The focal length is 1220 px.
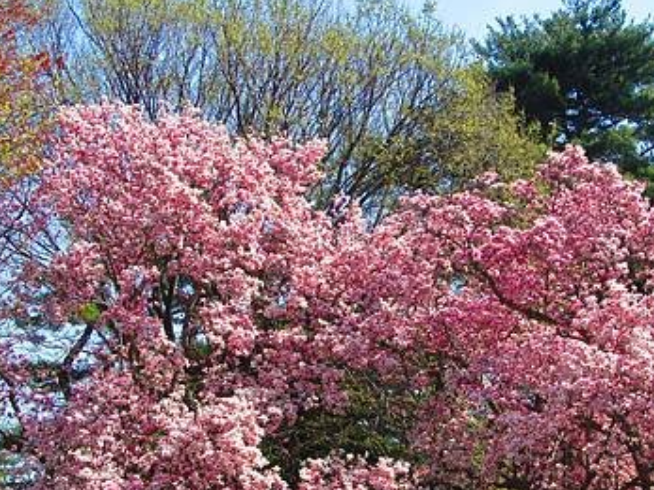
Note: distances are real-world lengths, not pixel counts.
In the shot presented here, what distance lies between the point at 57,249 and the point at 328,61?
10.6 metres

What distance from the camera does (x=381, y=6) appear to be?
29.4 m

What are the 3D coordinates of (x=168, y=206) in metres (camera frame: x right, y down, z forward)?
(-2.37, -0.58, 18.62)

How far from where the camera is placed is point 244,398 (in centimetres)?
1774

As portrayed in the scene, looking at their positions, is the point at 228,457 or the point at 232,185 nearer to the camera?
the point at 228,457

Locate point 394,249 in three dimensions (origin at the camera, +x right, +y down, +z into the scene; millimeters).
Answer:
(1058, 73, 19062)

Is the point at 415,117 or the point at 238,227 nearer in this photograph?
the point at 238,227

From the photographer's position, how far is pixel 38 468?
712 inches

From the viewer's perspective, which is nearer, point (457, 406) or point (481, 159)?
point (457, 406)

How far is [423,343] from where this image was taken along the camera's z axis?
18851 millimetres

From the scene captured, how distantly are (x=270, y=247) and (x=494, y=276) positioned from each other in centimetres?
383

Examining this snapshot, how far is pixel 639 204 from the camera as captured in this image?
18.5m

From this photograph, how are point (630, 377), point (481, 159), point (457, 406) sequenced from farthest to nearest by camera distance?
point (481, 159) → point (457, 406) → point (630, 377)

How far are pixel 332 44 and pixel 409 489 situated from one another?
42.9ft

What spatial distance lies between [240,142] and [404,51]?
9.59 meters

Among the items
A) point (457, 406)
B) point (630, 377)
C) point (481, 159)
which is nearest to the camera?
point (630, 377)

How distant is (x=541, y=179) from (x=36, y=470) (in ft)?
29.6

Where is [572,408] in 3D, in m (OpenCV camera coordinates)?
(3.27, 2.17, 16.10)

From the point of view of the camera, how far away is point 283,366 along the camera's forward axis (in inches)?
752

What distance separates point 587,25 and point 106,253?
2164 cm

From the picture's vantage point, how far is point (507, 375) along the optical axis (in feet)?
57.6

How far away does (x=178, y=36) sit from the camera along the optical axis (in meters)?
28.3

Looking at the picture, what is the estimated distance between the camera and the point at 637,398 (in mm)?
15679
